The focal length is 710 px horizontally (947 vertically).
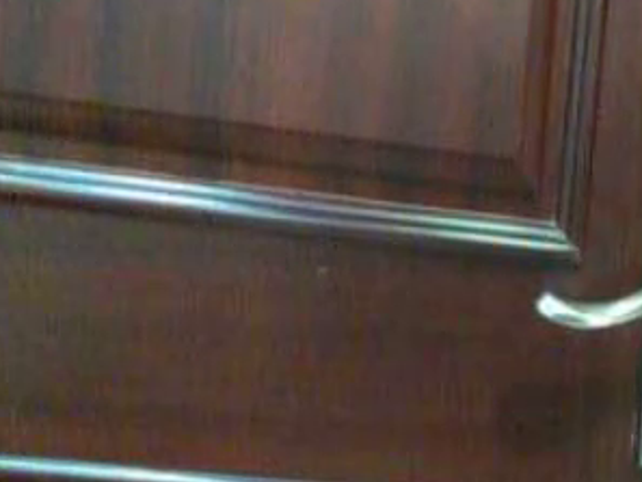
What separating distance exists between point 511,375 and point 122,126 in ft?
0.857

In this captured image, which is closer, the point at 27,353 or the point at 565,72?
the point at 565,72

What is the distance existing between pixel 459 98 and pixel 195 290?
183 millimetres

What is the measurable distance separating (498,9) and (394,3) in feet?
0.205

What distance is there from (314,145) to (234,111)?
0.049 m

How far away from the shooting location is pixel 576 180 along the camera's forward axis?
0.416 metres

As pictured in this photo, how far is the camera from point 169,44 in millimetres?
447

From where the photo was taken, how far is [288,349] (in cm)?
44.6

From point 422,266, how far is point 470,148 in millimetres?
62

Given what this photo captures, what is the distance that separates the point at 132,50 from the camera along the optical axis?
1.477ft

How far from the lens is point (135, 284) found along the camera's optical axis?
455 mm

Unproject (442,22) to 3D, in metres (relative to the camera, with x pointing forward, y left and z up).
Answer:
(0.424, -0.074, 0.099)

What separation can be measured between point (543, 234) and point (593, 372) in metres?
0.074

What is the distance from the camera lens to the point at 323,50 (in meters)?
0.435

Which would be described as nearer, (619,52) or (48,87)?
(619,52)

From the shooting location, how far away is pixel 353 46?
432 mm

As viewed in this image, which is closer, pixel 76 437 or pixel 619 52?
pixel 619 52

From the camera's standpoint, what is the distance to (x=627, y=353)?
41.6cm

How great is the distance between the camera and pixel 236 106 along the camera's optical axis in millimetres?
444

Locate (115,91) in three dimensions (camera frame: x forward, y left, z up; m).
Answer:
(0.453, 0.117, 0.065)

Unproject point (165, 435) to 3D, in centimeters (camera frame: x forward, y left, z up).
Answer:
(46.0, 9.3, -9.1)
